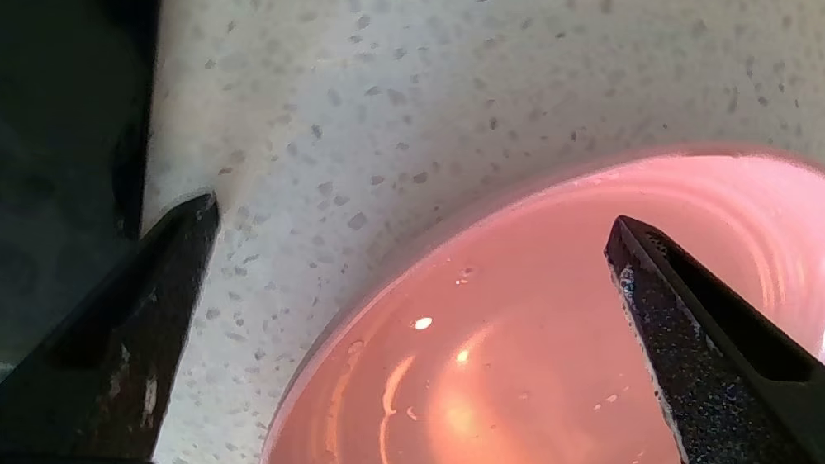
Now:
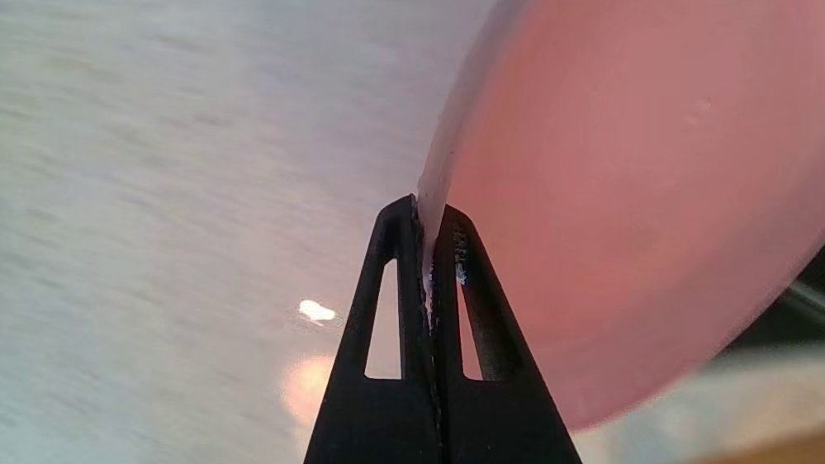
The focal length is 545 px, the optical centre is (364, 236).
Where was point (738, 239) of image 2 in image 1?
out of view
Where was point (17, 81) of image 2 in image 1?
[227, 128]
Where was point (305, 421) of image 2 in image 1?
out of view
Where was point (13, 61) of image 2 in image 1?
[226, 108]
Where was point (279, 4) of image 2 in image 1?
[503, 43]
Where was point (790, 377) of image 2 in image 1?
out of view
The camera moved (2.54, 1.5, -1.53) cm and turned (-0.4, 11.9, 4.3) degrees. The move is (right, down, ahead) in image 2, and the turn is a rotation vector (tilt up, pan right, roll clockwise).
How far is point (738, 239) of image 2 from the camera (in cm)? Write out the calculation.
Same point in image 1: out of view, so can't triangulate
Depth by eye ≈ 20.9 cm
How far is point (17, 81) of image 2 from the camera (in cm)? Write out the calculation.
Same point in image 1: (227, 128)
Lens distortion: small
Corrected for the turn = (227, 128) rotated by (0.4, -11.9, -4.3) degrees = (89, 131)
Parallax in x = 89 − 17 = 72 px
Pixels from centre = 89 − 364 = -275 px
Depth = (focal length × move right − pixels from centre × move ahead) ÷ parallax = (545 × 2.54 − (-275) × (-1.53)) ÷ 72 = (1384.3 − 420.75) ÷ 72 = 963.55 ÷ 72 = 13.4 cm
